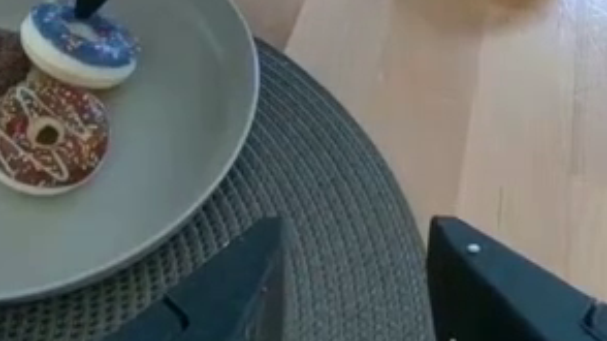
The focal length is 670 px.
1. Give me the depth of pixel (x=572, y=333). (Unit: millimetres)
69 millimetres.
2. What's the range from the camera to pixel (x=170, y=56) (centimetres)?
31.3 centimetres.
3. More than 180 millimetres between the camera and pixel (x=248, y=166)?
Yes.
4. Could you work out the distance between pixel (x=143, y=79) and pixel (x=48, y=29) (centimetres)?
4.9 centimetres.
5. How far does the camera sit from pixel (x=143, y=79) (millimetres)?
306 millimetres.
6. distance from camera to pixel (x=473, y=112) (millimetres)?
310 millimetres.
